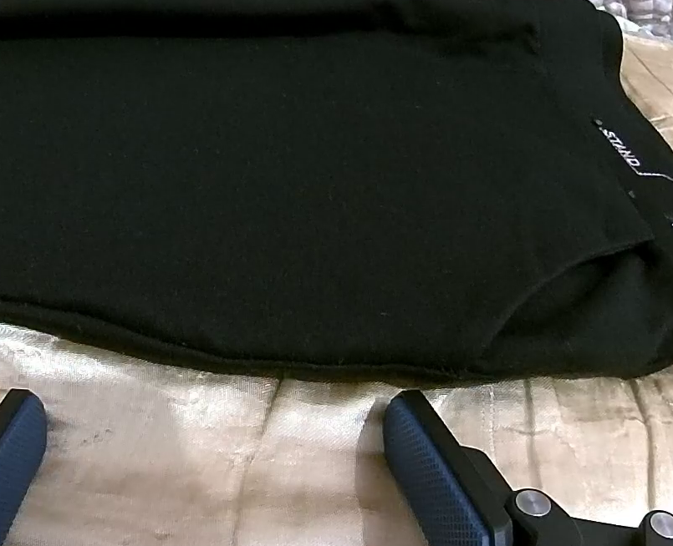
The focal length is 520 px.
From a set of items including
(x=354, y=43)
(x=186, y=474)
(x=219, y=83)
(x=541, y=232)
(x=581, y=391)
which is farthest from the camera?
(x=354, y=43)

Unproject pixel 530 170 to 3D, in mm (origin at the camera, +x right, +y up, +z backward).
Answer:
(74, 37, -180)

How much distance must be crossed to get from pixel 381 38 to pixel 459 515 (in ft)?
0.735

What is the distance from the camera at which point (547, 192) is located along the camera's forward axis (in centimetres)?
17.2

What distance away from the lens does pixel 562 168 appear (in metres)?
0.187

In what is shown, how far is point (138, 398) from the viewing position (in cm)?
10.9

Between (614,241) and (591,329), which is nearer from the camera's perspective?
(591,329)

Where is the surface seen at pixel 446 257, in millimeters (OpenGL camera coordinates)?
(31, 4, -141)

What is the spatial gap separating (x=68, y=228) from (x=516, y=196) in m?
0.142

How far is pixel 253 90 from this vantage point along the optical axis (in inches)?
7.64

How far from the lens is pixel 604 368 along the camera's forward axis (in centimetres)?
13.7

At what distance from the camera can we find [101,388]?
4.29 inches

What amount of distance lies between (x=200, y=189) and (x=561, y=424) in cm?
12.4

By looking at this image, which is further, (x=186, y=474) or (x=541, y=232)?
(x=541, y=232)

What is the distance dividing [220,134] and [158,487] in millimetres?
120

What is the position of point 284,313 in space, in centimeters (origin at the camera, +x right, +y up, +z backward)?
(-1.2, -1.0, -12.3)

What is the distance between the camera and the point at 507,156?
0.603ft

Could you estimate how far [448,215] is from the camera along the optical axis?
15.4 centimetres

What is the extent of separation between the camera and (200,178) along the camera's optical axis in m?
0.153

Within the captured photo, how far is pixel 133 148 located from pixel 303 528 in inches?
5.13

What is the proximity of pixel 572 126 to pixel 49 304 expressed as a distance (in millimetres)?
224

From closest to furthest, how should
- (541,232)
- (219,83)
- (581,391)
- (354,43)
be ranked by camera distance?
1. (581,391)
2. (541,232)
3. (219,83)
4. (354,43)

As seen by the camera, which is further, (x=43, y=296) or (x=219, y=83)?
(x=219, y=83)
